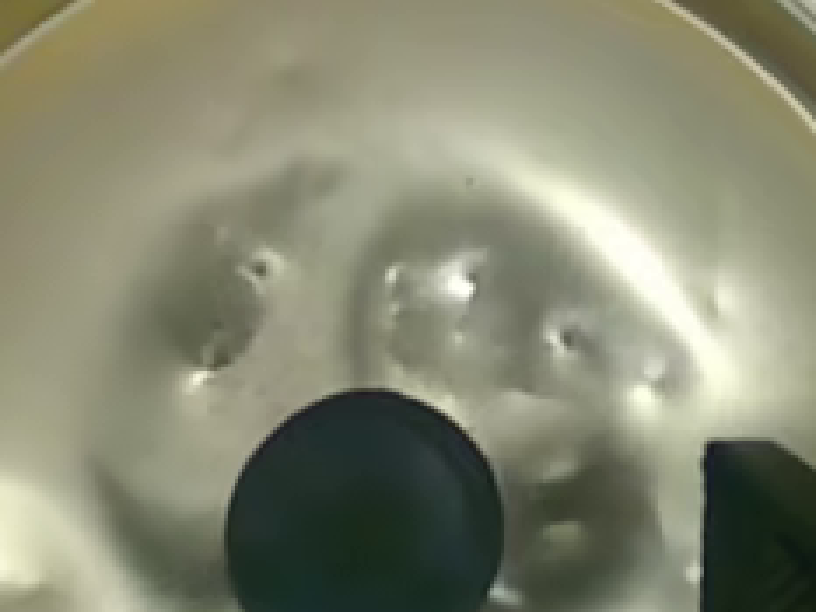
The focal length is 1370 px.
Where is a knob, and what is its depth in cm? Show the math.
Pixel: (369, 529)
Endpoints: (225, 529), (502, 529)
Apparent size = 502 - 225 = 277 px
Physical size ≈ 2.8 cm
Distance = focal length · physical size / apparent size = 1370 · 2.8 / 277 = 13.8 cm
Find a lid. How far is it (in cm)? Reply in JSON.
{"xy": [544, 155], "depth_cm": 15.1}
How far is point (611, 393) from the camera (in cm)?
14.6
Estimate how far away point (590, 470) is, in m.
0.144
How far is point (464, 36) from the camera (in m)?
0.155
